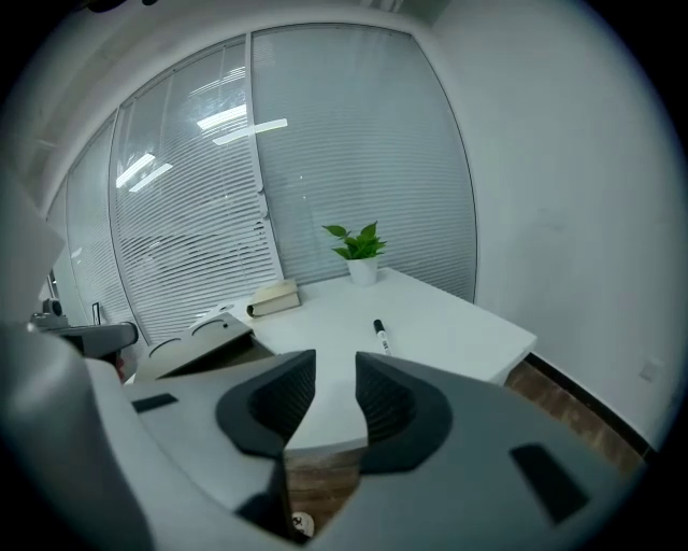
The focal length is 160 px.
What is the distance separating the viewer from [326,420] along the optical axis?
0.462 feet

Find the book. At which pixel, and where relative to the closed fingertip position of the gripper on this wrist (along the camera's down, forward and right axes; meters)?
[276,298], offset (0.016, 0.341, -0.173)

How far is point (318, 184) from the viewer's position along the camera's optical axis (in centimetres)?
61.3

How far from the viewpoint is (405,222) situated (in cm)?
69.0

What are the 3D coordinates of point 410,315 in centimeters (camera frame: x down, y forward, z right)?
(8.3, 30.8, 14.3)

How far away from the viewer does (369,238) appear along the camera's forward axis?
0.515m

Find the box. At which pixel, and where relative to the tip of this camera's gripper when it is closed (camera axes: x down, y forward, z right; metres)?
(199,340), offset (0.076, 0.141, -0.267)

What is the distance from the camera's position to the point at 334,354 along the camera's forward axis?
0.246 m

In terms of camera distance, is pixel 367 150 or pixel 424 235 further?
pixel 424 235

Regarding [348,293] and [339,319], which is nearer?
[339,319]

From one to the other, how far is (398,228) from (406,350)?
594 mm

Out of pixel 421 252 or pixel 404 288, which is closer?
pixel 404 288

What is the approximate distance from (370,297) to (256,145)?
2.417 feet

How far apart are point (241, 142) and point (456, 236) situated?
1.122m

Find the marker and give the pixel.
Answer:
(380,336)

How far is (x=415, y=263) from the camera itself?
740mm

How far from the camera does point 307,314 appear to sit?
40.7 cm

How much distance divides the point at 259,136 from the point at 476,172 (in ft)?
3.606

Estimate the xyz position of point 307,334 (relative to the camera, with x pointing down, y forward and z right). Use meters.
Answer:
(0.122, 0.318, -0.064)

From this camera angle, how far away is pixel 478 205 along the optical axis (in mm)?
697
